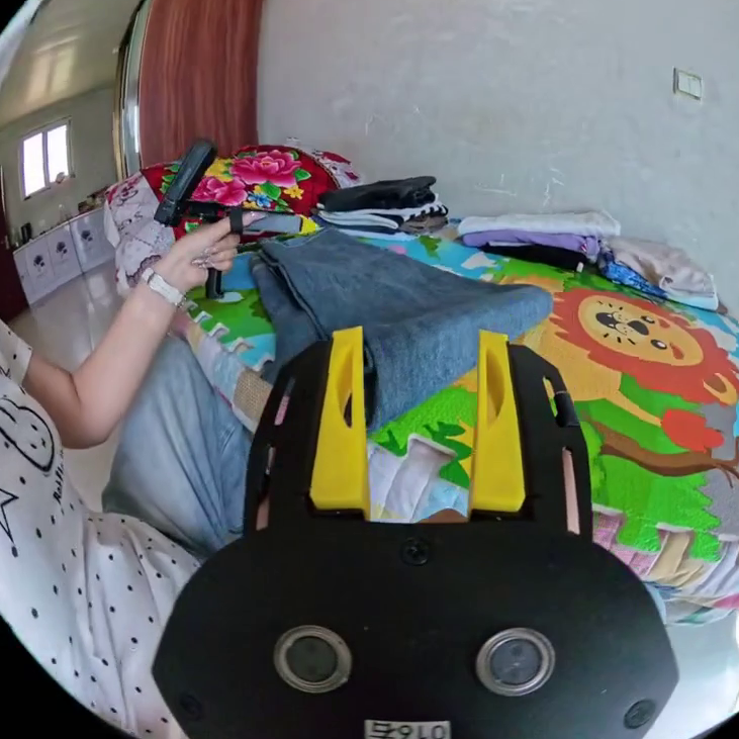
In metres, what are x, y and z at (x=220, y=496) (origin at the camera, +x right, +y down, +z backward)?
(-0.299, 0.255, -0.504)

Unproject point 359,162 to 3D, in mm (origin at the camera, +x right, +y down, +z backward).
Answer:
(-82, -980, -1130)

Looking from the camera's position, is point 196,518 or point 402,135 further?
point 402,135

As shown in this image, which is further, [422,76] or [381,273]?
[422,76]

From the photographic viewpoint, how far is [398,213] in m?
0.76

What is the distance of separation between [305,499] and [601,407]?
1.049 feet

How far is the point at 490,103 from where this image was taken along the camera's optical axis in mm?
686

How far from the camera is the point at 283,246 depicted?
587 millimetres

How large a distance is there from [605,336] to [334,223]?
867 millimetres

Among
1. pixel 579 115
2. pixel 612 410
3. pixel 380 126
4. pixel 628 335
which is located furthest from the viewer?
pixel 380 126

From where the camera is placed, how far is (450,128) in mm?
833

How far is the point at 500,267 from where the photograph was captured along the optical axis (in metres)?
0.62

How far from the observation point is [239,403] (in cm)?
38.2

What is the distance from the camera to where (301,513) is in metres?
0.06

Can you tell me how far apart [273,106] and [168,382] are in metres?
1.71

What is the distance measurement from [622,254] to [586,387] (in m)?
0.57

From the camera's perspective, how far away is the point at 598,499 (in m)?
0.17

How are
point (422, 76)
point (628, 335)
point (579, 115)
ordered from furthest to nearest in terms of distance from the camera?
point (422, 76) > point (579, 115) > point (628, 335)

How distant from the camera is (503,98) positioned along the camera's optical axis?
0.65 m

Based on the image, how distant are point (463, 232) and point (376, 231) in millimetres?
274

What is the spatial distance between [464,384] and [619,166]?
3.491ft

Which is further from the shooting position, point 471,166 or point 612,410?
point 471,166

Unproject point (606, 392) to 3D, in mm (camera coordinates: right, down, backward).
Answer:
(275, 37, -258)
